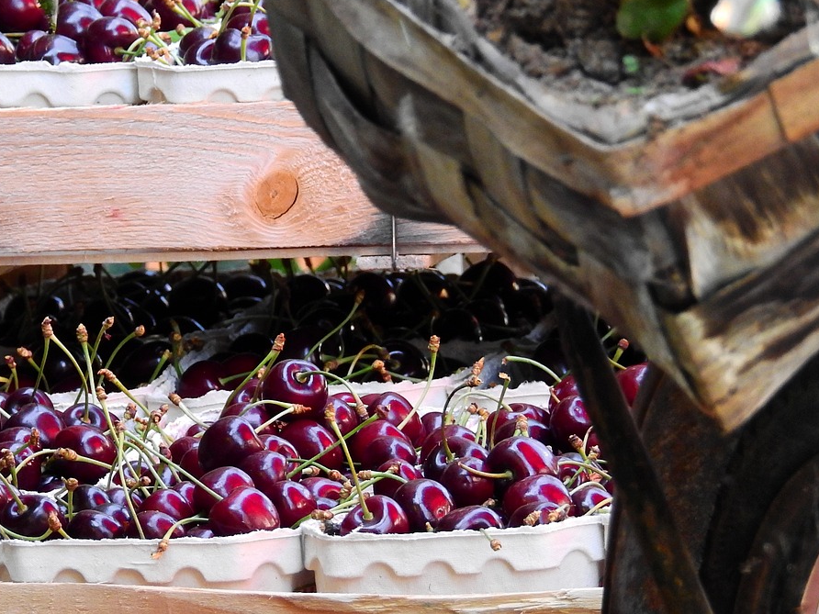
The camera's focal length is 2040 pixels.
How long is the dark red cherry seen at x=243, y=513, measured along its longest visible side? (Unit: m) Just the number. 0.024
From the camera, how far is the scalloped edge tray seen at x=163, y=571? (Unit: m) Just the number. 0.702
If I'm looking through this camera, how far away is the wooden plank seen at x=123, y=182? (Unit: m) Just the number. 0.799
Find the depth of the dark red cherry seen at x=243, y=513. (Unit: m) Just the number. 0.716
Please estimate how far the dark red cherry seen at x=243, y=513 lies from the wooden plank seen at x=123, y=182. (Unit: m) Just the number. 0.150
